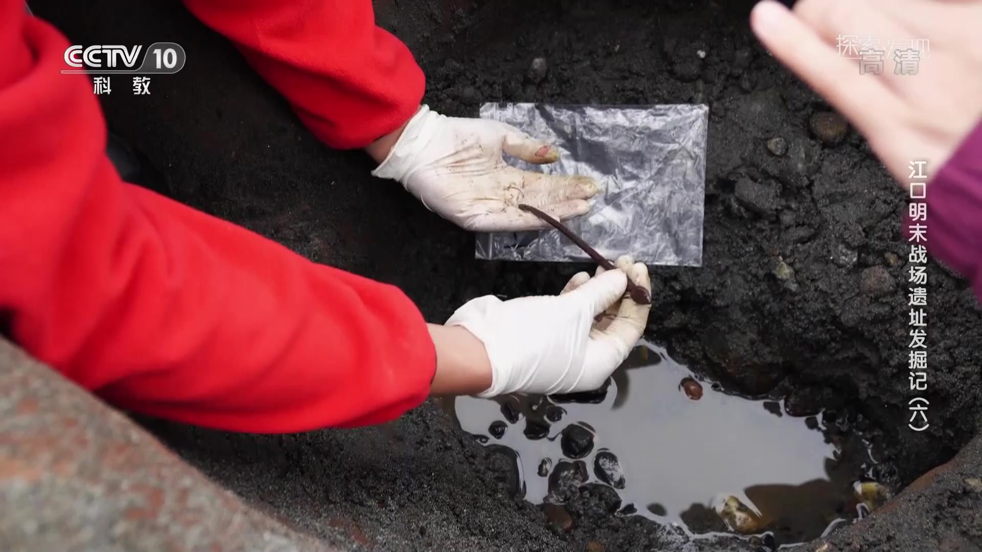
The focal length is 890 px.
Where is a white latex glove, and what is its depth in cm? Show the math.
Location: (481, 174)
Edge pixels: (393, 148), (587, 205)
Size in the image = sqrt((587 - 393)^2 + (205 - 148)^2) = 202 px
Real size ≈ 18.2 cm
Distance = focal length * real size / size in the image = 890 * 18.2 / 202 = 80.2 cm
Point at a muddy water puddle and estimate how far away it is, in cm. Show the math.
Location: (678, 453)
Edge pixels: (449, 406), (870, 485)
Size in the image = sqrt((870 - 449)^2 + (485 - 406)^2) = 428 px
Real size ≈ 40.3 cm
Distance = focal length * real size / size in the image = 890 * 40.3 / 428 = 83.8 cm
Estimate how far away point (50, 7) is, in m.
0.737
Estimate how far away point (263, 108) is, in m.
0.748
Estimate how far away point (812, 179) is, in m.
0.800
